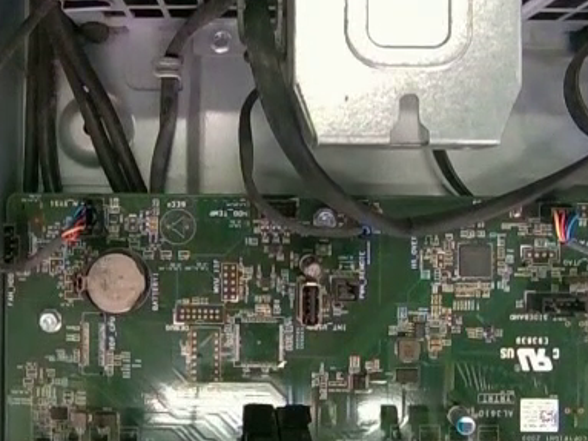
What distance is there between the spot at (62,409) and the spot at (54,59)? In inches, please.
about 5.0 in

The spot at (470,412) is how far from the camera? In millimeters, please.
about 216 mm

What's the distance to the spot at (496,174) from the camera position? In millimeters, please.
about 228 mm

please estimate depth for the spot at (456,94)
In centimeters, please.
about 13.0 cm

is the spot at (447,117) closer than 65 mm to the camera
no

